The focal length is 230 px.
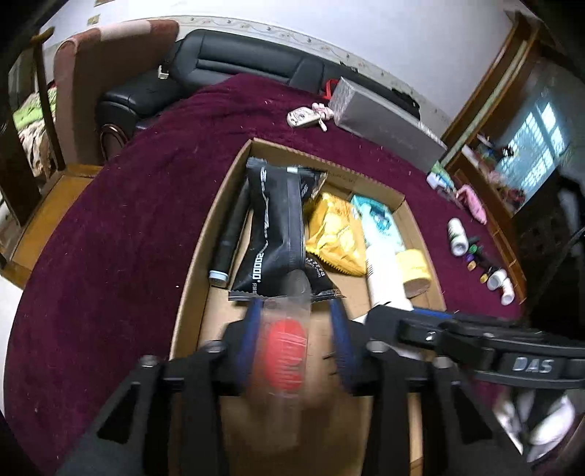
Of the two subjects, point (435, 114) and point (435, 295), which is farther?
point (435, 114)

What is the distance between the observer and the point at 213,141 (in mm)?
235

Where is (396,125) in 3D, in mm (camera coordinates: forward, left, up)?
(410, -229, 271)

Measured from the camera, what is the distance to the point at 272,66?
3.308ft

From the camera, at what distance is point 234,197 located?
0.178 meters

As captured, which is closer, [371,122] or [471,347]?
[471,347]

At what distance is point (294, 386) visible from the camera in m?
0.092

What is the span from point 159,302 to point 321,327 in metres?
0.111

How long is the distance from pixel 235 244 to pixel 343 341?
0.102m

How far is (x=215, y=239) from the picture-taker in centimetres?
14.4

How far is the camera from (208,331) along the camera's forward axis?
12.3 centimetres

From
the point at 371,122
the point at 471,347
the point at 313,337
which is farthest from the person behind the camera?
the point at 371,122

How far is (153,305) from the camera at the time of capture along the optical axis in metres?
0.117

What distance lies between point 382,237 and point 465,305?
0.195 meters

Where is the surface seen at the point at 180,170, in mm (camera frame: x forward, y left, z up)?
(188, 109, 74)

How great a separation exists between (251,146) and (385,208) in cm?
17.1

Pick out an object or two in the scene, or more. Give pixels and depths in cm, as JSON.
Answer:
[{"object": "white bottle", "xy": [457, 236], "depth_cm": 31.1}, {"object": "red label", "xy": [285, 359], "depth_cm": 9.7}, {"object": "grey box", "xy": [388, 123], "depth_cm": 40.8}, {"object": "shallow cardboard tray", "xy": [199, 253], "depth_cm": 11.7}]

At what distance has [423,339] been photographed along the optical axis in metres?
0.094
